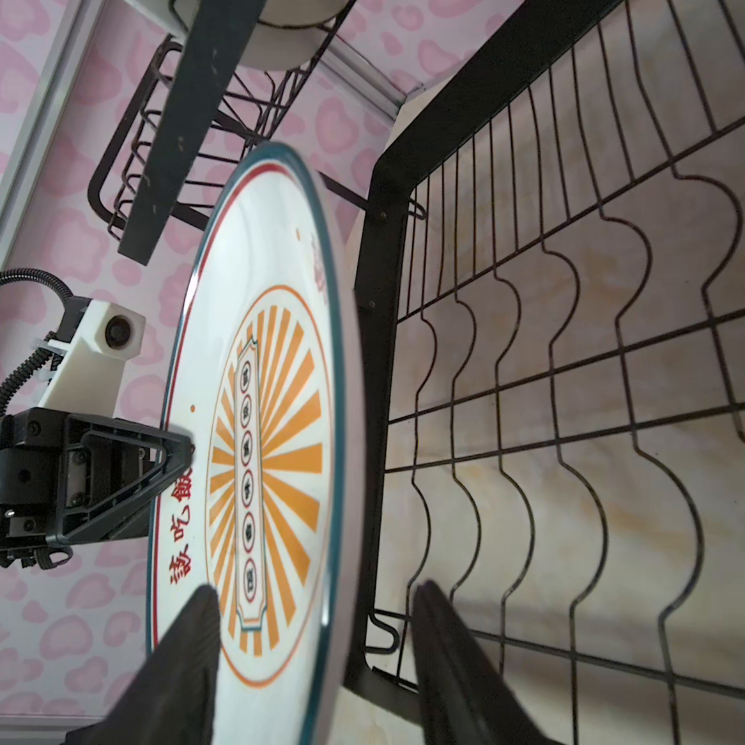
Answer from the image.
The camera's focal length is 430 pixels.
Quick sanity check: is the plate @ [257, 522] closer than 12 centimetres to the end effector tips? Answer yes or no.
yes
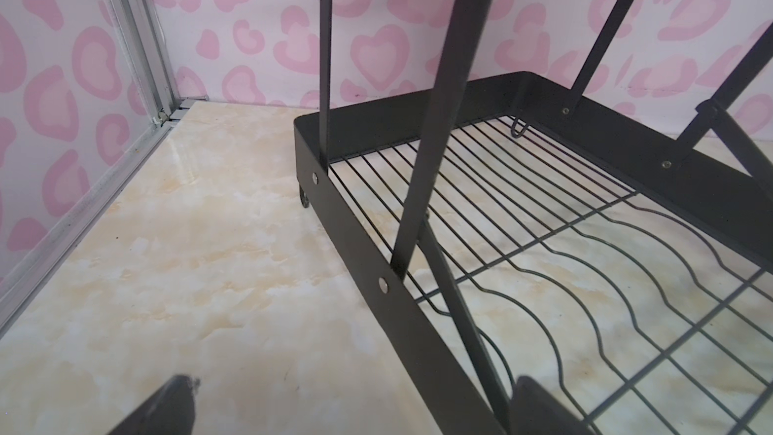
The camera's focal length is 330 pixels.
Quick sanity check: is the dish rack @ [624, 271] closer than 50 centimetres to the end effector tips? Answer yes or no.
yes
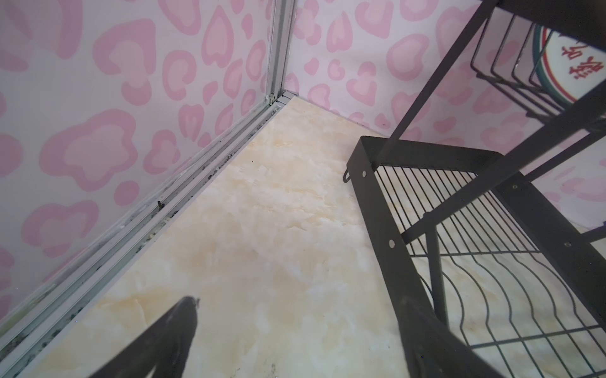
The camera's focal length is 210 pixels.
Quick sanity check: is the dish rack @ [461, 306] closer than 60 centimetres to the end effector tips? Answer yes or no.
yes
